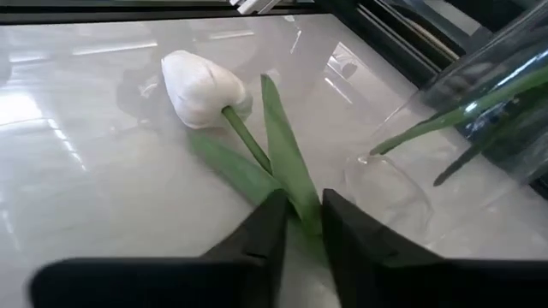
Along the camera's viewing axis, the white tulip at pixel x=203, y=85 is 111 mm out.
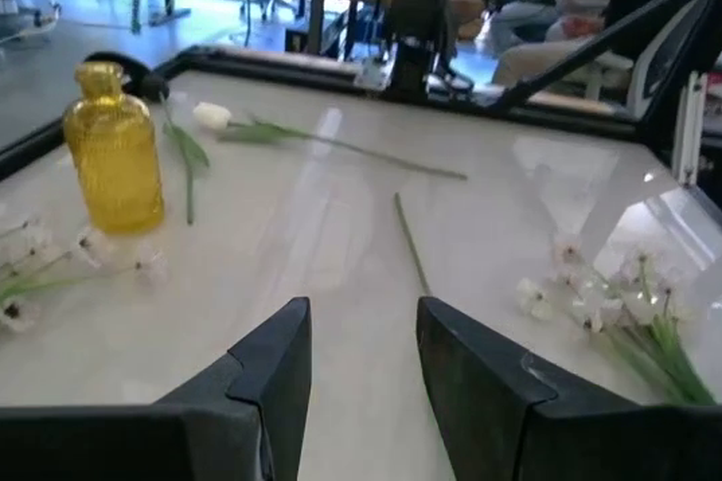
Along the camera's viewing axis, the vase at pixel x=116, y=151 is 323 mm out.
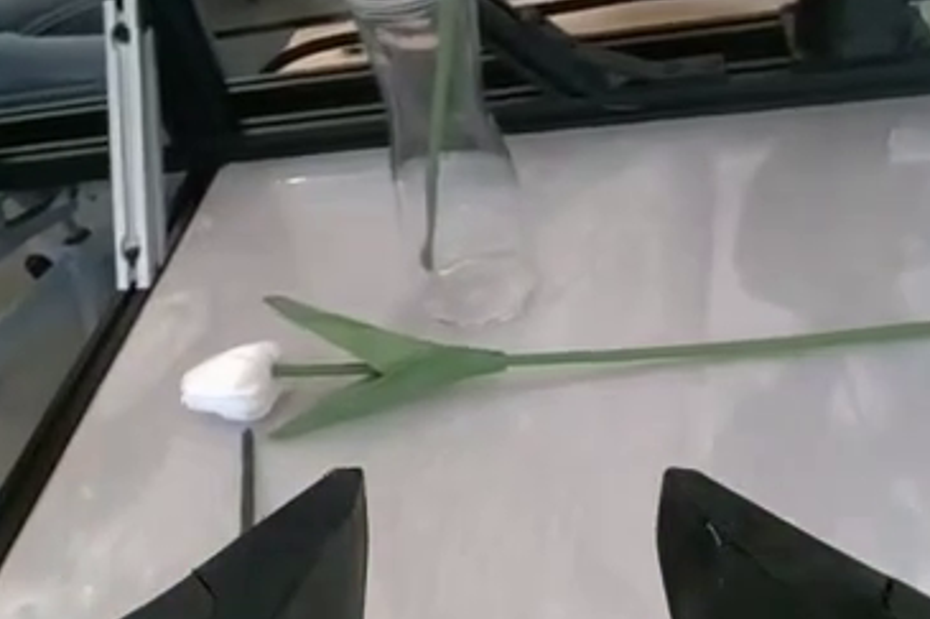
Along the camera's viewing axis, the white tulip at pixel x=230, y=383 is 328 mm out.
